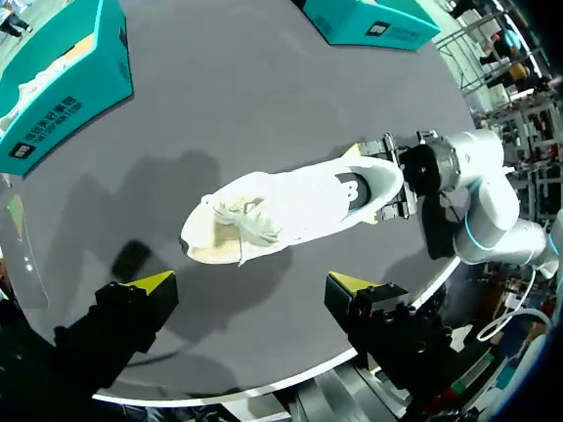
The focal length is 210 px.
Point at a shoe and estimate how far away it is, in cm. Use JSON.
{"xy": [262, 214], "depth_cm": 22.0}
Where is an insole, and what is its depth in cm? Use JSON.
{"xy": [362, 191], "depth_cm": 27.9}
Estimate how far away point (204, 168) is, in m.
0.295
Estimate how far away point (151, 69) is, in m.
0.280
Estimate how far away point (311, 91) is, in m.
0.318
